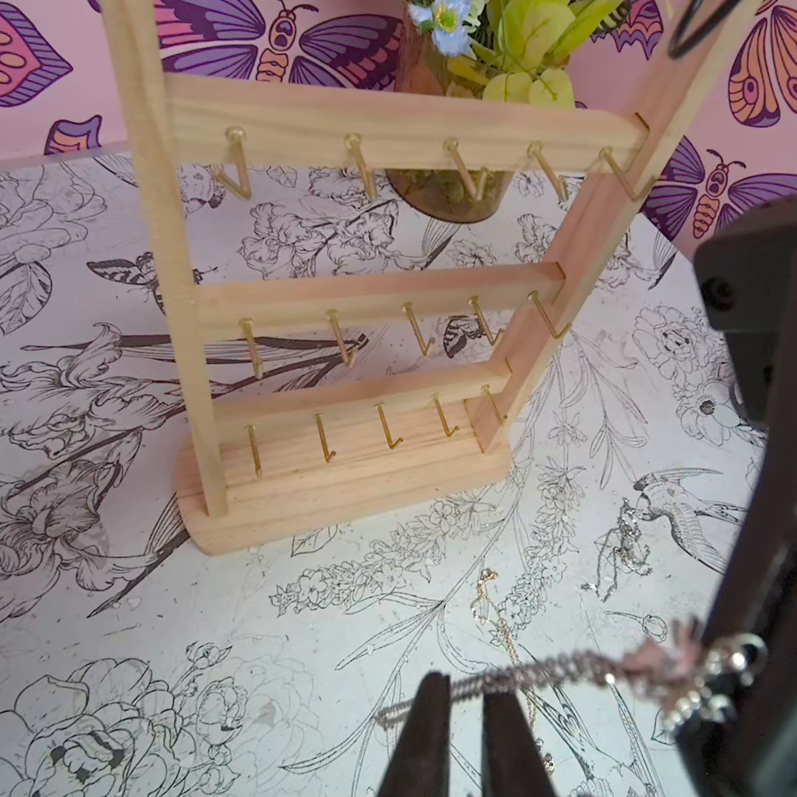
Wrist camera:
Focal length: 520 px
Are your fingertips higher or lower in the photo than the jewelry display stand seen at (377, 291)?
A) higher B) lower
B
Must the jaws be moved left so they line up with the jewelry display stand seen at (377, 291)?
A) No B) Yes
B
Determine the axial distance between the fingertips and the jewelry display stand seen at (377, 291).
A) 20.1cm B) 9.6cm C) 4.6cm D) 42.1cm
A
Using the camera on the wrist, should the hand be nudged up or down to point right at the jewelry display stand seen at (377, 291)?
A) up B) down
A
